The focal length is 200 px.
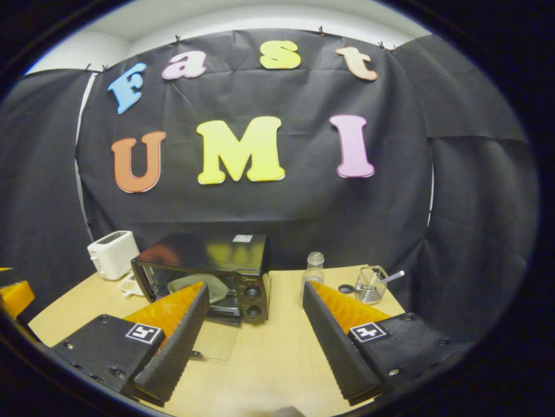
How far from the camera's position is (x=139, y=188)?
0.697m

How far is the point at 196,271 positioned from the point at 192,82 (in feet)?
2.901

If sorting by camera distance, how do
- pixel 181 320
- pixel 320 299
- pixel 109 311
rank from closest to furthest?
pixel 181 320 → pixel 320 299 → pixel 109 311

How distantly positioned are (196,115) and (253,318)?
2.768 ft

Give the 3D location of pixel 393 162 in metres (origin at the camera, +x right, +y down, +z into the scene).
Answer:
(0.524, -0.229, 0.709)

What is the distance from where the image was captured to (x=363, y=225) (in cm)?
75.2

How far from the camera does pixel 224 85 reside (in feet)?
2.155

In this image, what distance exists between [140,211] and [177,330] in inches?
34.16

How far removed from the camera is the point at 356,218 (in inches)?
29.38

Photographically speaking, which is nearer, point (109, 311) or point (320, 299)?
point (320, 299)

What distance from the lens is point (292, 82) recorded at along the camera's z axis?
0.666 metres

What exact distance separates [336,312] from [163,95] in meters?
1.031

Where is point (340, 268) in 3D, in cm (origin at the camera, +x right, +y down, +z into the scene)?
(23.3, 24.3, 63.4)

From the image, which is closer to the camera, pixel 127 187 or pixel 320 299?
pixel 320 299

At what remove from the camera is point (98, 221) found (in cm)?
70.6

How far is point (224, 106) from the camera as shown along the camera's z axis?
0.673 metres

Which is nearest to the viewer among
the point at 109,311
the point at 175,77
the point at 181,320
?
the point at 181,320

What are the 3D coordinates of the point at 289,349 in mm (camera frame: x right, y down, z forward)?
(38, 336, 299)

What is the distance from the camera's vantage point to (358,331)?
0.221ft

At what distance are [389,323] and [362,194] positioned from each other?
0.737 m

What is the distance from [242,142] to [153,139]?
410 millimetres

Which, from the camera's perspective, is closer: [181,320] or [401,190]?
[181,320]

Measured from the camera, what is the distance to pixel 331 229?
753 mm
